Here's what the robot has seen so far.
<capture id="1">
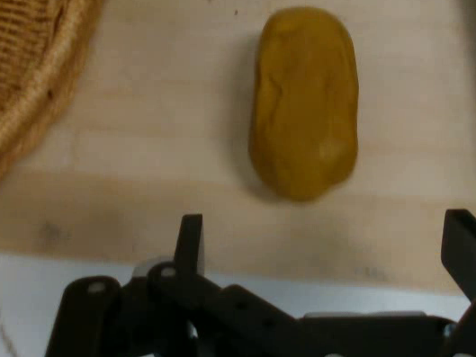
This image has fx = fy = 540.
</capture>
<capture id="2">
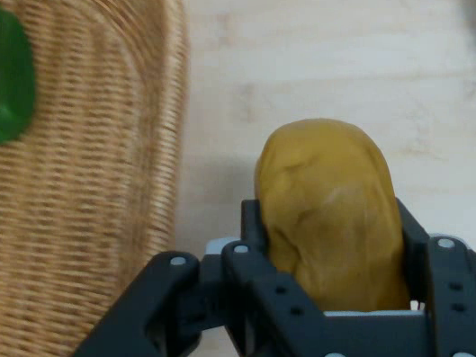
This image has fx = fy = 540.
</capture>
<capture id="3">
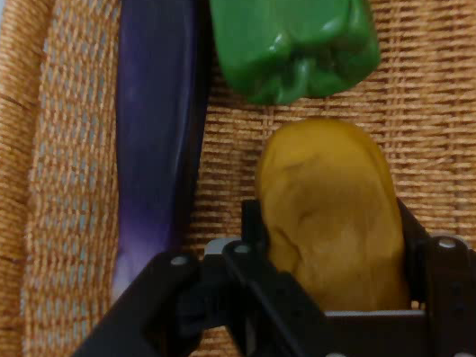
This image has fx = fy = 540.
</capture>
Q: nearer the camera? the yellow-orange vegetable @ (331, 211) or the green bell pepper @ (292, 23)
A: the yellow-orange vegetable
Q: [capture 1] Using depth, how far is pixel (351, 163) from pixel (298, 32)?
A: 2.5 inches
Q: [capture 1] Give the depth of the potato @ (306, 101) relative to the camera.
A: 9.3 inches
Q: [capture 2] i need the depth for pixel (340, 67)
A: 12.3 inches
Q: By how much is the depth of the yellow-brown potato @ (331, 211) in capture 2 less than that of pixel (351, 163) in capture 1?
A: 3.1 inches
